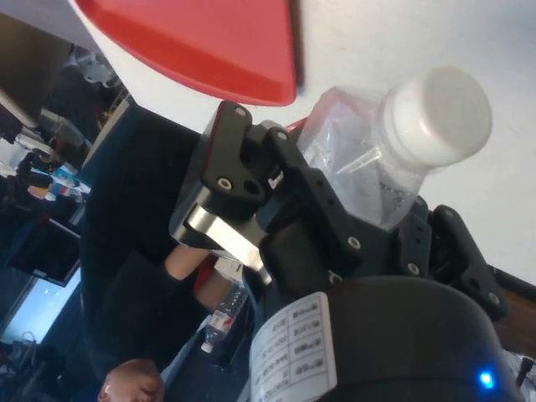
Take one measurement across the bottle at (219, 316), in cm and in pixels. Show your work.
Real size ~ 6.4 cm
Opposite edges: (213, 313), (232, 323)
Size in pixels = sqrt((232 - 213)**2 + (323 - 313)**2) = 21 px
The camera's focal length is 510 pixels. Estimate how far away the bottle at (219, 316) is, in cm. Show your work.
Depth = focal length * real size / size in pixels = 510 * 6.4 / 21 = 155.4 cm
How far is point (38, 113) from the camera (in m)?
1.88
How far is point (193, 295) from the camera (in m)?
1.78
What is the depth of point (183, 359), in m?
4.59
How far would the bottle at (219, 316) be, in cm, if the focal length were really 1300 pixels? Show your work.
Depth = focal length * real size / size in pixels = 1300 * 6.4 / 21 = 396.2 cm
